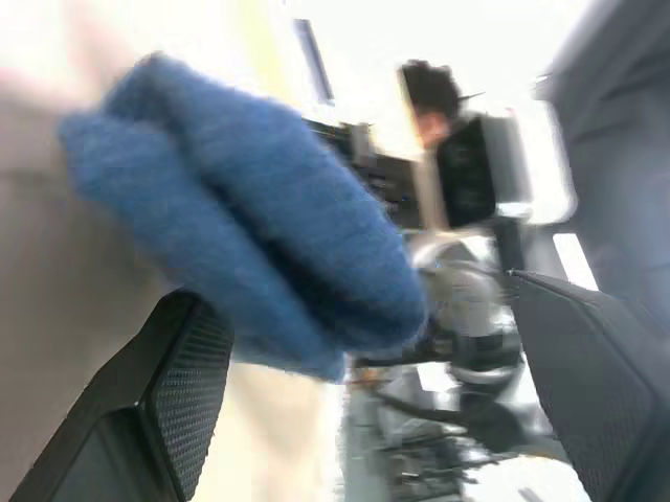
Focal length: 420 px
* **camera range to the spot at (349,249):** 8 cm
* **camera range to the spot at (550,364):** 8 cm
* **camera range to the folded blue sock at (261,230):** 7 cm
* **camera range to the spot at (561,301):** 8 cm
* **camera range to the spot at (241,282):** 7 cm
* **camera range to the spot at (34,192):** 7 cm
